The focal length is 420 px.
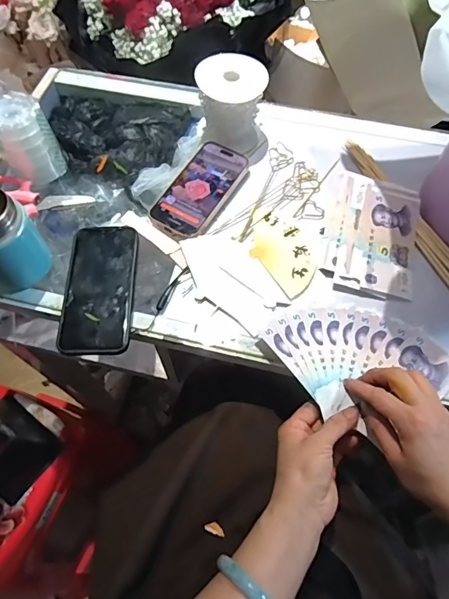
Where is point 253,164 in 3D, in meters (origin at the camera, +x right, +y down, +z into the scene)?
(0.040, -0.184, 0.573)

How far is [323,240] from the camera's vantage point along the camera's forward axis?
50.6 cm

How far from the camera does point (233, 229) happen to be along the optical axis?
1.707ft

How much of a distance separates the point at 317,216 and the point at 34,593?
1038 millimetres

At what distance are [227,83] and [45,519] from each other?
719 millimetres

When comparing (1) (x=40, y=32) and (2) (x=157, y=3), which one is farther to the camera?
(1) (x=40, y=32)

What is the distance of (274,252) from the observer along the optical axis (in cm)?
49.9

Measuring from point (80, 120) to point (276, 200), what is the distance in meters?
0.312

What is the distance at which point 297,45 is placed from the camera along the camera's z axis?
1.220 metres

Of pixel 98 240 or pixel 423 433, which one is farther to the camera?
pixel 98 240

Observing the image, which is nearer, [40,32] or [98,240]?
[98,240]

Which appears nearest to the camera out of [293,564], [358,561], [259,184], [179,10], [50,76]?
[293,564]

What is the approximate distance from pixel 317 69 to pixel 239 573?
3.710ft

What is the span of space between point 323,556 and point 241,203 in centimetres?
40.1

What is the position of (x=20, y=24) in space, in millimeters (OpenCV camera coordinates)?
(-519, -700, 1074)

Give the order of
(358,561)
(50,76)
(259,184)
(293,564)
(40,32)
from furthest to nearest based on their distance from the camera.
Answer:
(40,32) → (50,76) → (259,184) → (358,561) → (293,564)

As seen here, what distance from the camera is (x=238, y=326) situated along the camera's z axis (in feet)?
1.516

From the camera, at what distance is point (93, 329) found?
44.7cm

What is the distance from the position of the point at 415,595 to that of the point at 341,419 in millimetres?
198

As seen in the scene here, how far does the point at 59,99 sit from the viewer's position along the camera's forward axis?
63.8 centimetres

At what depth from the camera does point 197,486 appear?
48.8 cm

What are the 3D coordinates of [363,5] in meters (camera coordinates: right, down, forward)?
(0.247, -0.522, 0.749)

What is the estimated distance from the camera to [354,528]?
1.402ft
